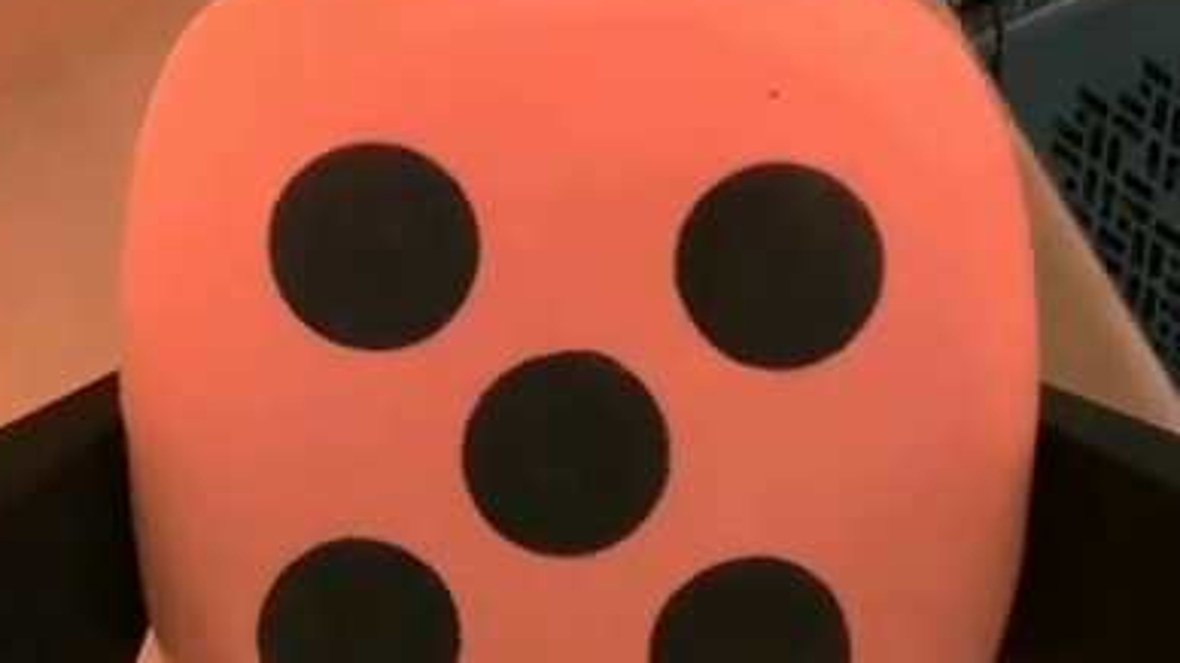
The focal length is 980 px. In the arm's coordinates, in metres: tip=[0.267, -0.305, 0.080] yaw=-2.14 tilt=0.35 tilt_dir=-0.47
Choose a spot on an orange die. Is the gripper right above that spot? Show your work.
Orange die: at (576, 351)
Going straight down, the gripper lands at: (549, 385)
Error right in the image ≈ 0.000 m
Error up in the image ≈ 0.008 m
Image right, in the arm's axes = (cos(yaw), sin(yaw)) = (cos(-2.14), sin(-2.14)) = (-0.539, -0.842)
Image up, in the arm's axes = (-sin(yaw), cos(yaw)) = (0.842, -0.539)
Move = error right · image right + error up · image up = 0.000 · (-0.539, -0.842) + 0.008 · (0.842, -0.539) = (0.007, -0.004) m
New position = tip + move = (0.267, -0.305) + (0.007, -0.004) = (0.274, -0.309) m
Length of the move = √(0.007² + (-0.004)²) = 0.008 m
Lined up (within 0.02 m)? 0.008 < 0.02, so yes
